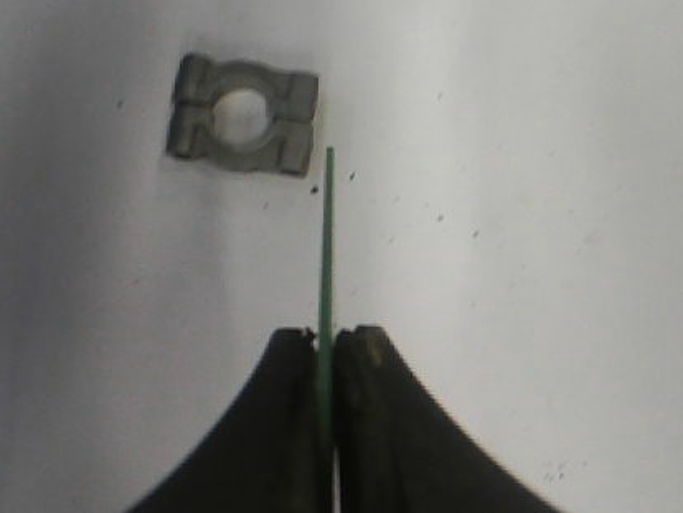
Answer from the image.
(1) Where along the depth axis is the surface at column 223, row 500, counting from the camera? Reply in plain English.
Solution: It's about 3.0 inches away.
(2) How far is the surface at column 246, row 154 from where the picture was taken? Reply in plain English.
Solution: The depth is 11.6 inches.
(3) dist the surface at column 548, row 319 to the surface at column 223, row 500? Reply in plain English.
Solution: 9.3 inches
